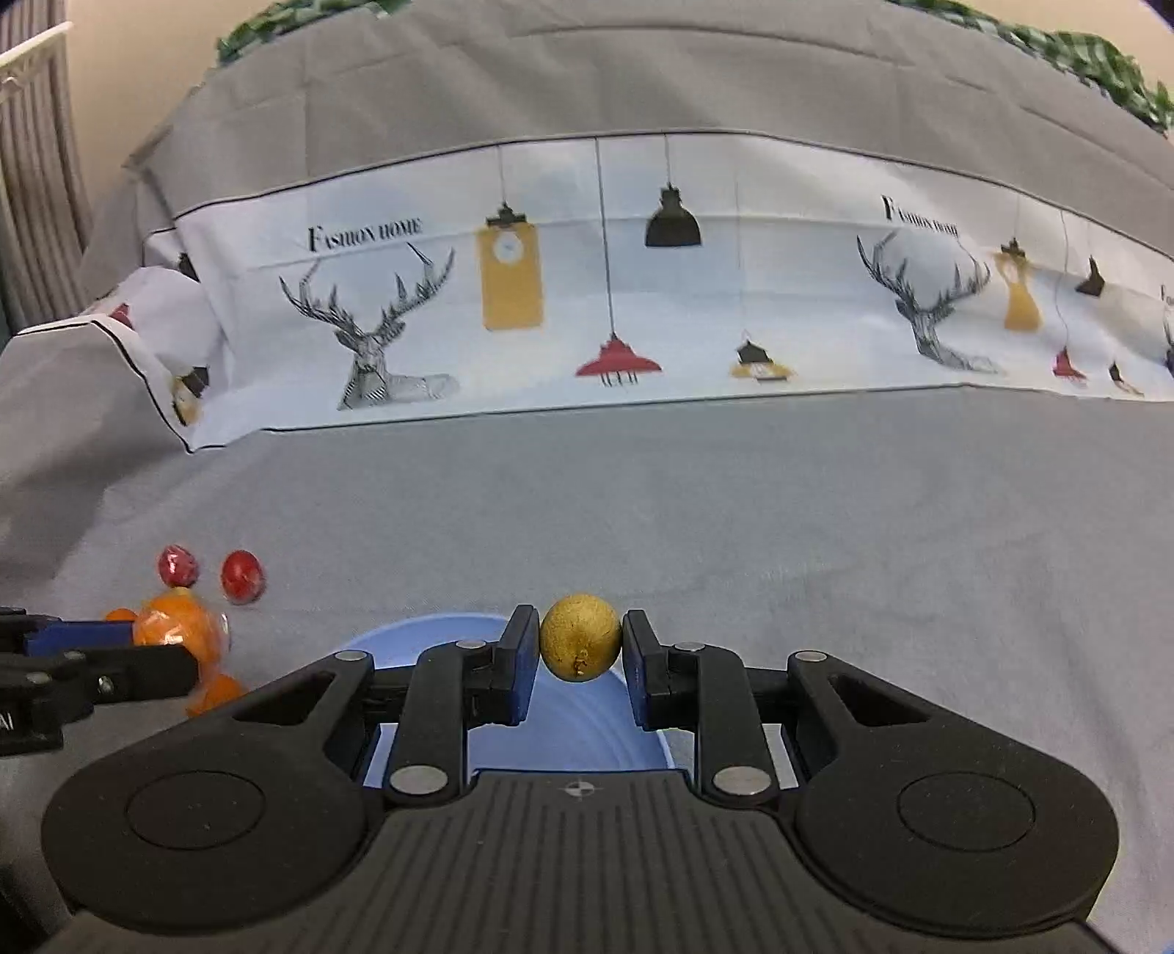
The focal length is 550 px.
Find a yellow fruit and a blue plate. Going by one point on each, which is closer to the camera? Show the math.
Yellow fruit: pixel (580, 627), depth ≈ 13.8 cm
Blue plate: pixel (580, 726), depth ≈ 24.1 cm
Depths: 13.8 < 24.1
Answer: yellow fruit
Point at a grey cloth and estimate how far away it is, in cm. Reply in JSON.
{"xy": [980, 548], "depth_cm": 30.3}
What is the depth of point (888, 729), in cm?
6.2
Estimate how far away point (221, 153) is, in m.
0.435
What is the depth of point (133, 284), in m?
0.427
